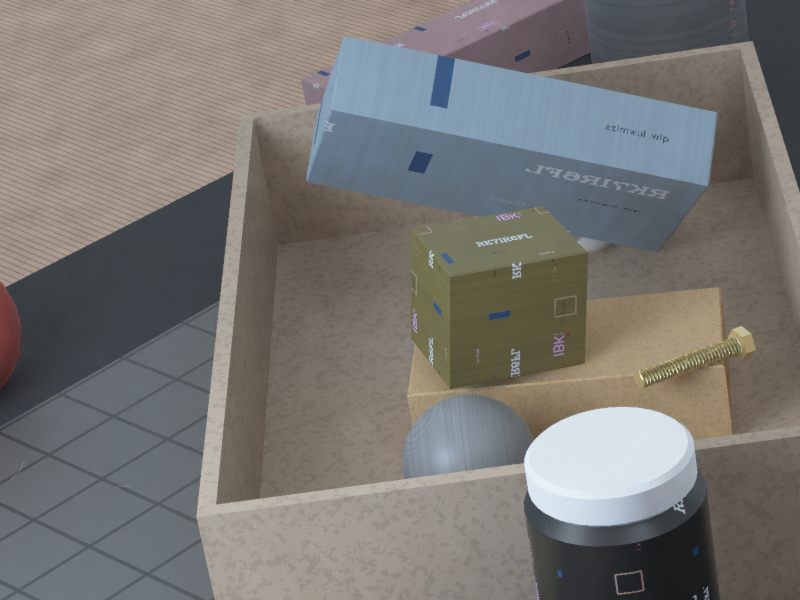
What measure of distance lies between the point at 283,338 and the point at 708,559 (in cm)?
38.1

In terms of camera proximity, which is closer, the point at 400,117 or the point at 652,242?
the point at 400,117

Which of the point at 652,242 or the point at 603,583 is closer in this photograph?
the point at 603,583

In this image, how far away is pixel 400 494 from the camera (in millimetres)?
1066

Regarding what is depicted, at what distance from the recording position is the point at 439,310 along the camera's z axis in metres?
1.175

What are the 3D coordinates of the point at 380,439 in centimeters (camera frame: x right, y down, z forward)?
(-0.9, 6.2, 124.4)

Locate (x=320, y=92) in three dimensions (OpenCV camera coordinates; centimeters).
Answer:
(-4.3, -11.3, 151.9)

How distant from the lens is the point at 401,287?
1.370 metres

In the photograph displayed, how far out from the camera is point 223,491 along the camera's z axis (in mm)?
1102

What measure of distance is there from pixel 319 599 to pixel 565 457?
0.140 metres

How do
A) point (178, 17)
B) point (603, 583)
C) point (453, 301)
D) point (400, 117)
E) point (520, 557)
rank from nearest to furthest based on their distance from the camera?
point (603, 583) → point (520, 557) → point (453, 301) → point (400, 117) → point (178, 17)

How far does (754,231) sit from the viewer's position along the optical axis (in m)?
1.365

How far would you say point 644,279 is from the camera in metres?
1.339

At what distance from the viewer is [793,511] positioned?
1071 millimetres

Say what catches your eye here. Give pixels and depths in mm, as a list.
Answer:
- box [498, 296]: 1167 mm

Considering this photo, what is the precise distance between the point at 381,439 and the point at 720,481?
222 millimetres

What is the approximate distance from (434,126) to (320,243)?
0.599 ft

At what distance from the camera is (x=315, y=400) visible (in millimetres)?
1284
